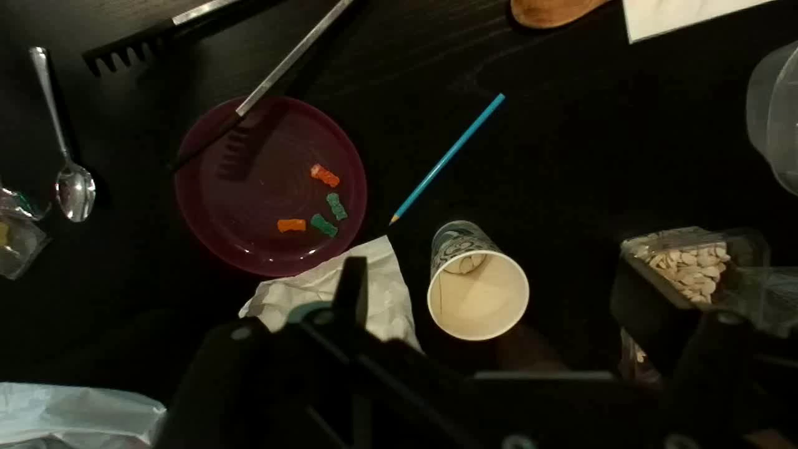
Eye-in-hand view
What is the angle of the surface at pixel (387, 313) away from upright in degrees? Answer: 69
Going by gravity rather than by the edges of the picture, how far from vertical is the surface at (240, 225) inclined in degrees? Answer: 89
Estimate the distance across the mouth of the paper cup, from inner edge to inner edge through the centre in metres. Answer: 0.082
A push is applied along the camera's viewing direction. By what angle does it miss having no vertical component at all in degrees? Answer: 70
